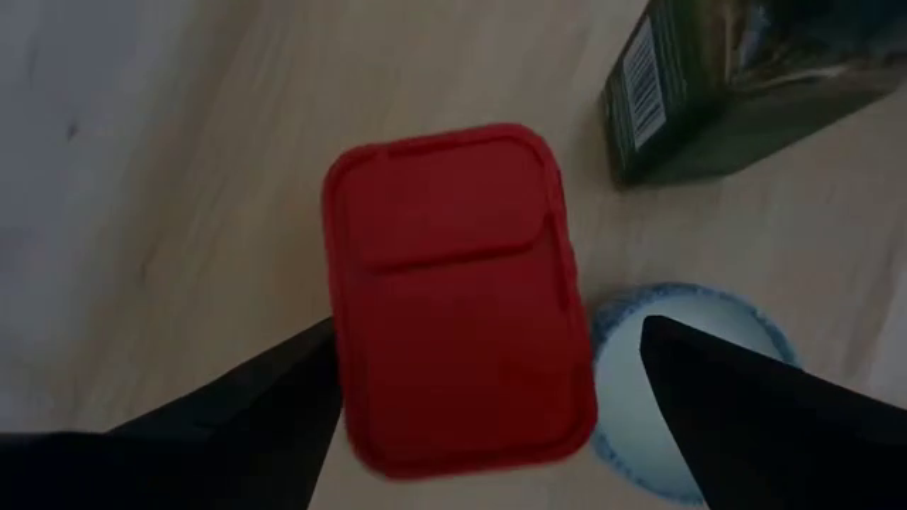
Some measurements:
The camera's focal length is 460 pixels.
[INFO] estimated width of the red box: 4.5 centimetres.
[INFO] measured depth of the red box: 8.3 centimetres.
